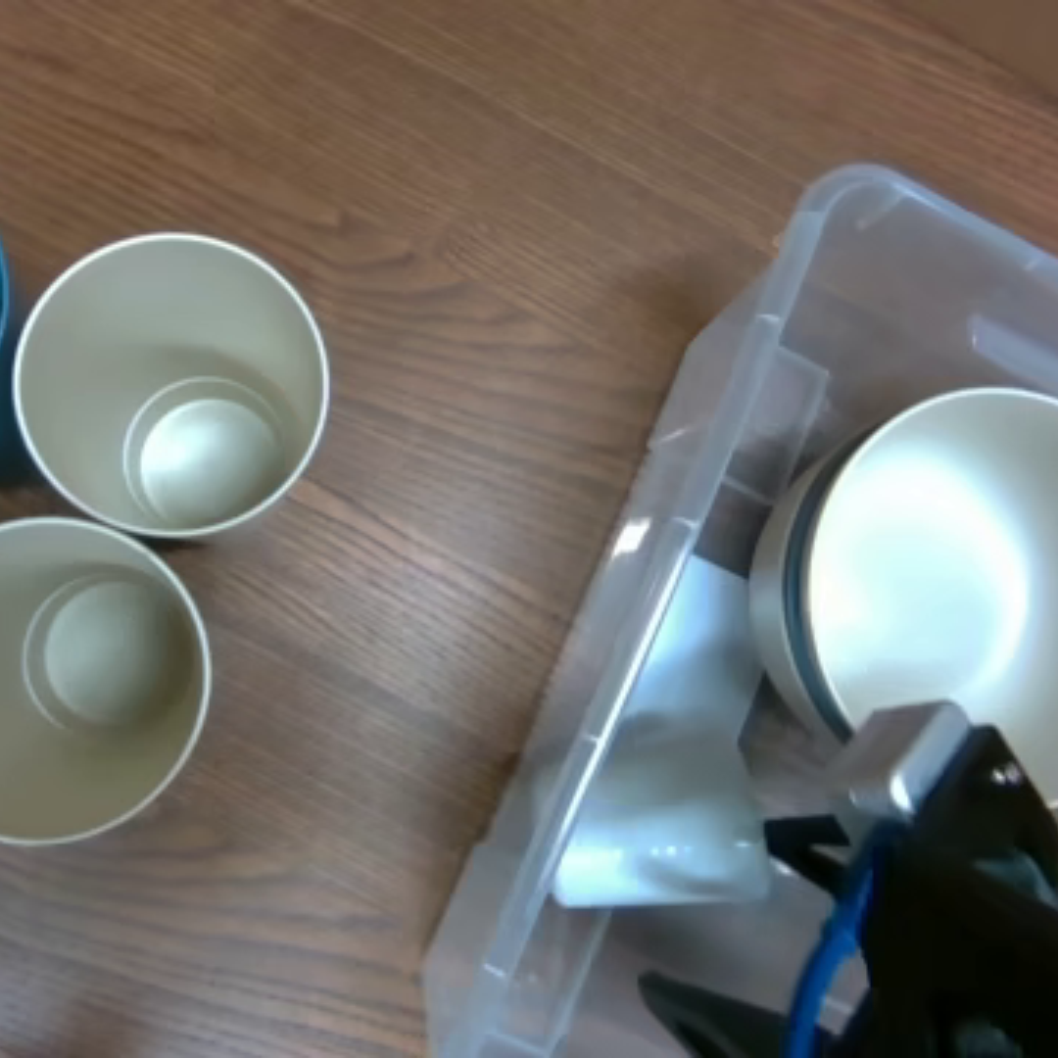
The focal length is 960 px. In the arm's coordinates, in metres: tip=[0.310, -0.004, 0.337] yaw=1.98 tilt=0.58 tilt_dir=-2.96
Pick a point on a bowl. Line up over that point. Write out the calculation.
Bowl: pixel (974, 577)
Spot straight below the gripper: (292, 682)
Gap right in the picture ≈ 0.320 m
Gap up in the picture ≈ 0.051 m
Picture right, in the arm's axes = (cos(yaw), sin(yaw)) = (cos(1.98), sin(1.98)) = (-0.398, 0.917)
Picture up, in the arm's axes = (-sin(yaw), cos(yaw)) = (-0.917, -0.398)
Move = gap right · picture right + gap up · picture up = 0.320 · (-0.398, 0.917) + 0.051 · (-0.917, -0.398) = (-0.174, 0.273) m
New position = tip + move = (0.310, -0.004) + (-0.174, 0.273) = (0.136, 0.269) m
Length of the move = √((-0.174)² + 0.273²) = 0.324 m
Lined up before the move (within 0.02 m)? 0.324 ≥ 0.02, so no
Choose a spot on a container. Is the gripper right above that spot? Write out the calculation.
Container: pixel (909, 307)
Spot straight below the gripper: (292, 682)
Gap right in the picture ≈ 0.255 m
Gap up in the picture ≈ 0.162 m
Picture right, in the arm's axes = (cos(yaw), sin(yaw)) = (cos(1.98), sin(1.98)) = (-0.398, 0.917)
Picture up, in the arm's axes = (-sin(yaw), cos(yaw)) = (-0.917, -0.398)
Move = gap right · picture right + gap up · picture up = 0.255 · (-0.398, 0.917) + 0.162 · (-0.917, -0.398) = (-0.250, 0.169) m
New position = tip + move = (0.310, -0.004) + (-0.250, 0.169) = (0.060, 0.165) m
Length of the move = √((-0.250)² + 0.169²) = 0.302 m
Lined up (within 0.02 m)? 0.302 ≥ 0.02, so no
